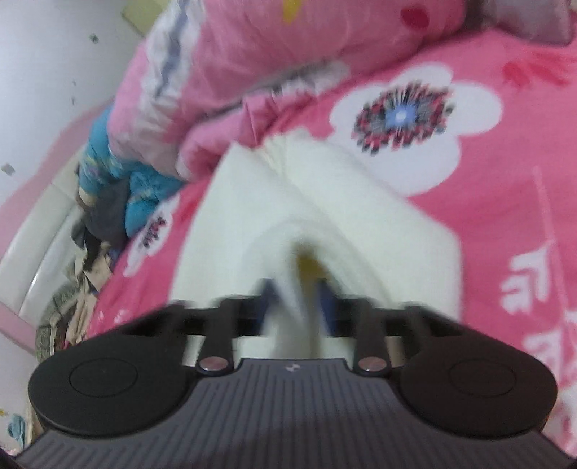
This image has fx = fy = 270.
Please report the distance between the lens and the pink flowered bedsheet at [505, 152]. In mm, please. 179 mm
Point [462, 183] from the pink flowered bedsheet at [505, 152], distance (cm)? 5.7 cm
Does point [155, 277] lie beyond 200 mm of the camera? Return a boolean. true
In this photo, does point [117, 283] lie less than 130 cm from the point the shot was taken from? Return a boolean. true
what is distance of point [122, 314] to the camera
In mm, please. 428 mm
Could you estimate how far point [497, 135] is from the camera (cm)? 19.3 cm
